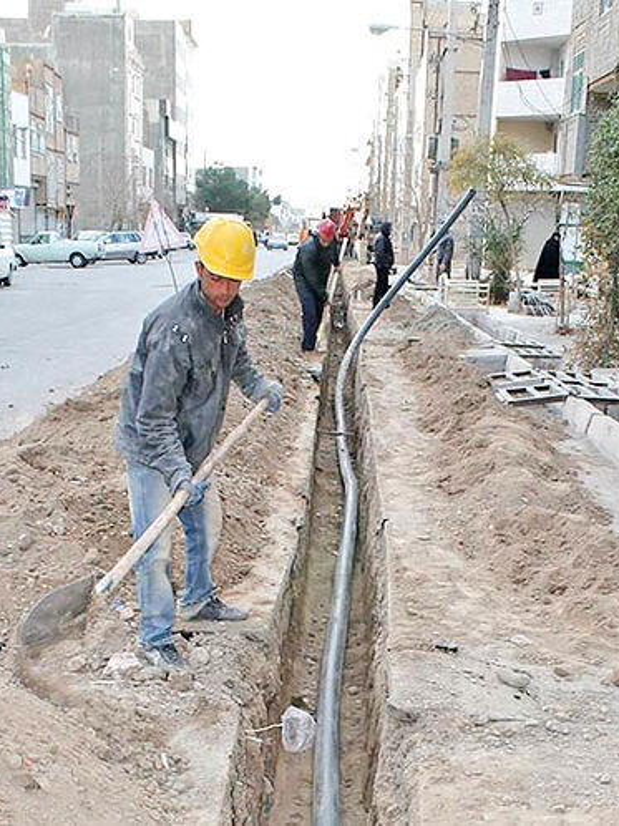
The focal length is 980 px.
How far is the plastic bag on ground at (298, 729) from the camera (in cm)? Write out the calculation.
Edges: (292, 705), (292, 753)
Real size ≈ 22.4 cm
Size in the image = 753 - 705 = 48 px
Depth = focal length × real size / size in the image = 980 × 22.4 / 48 = 457.3 cm
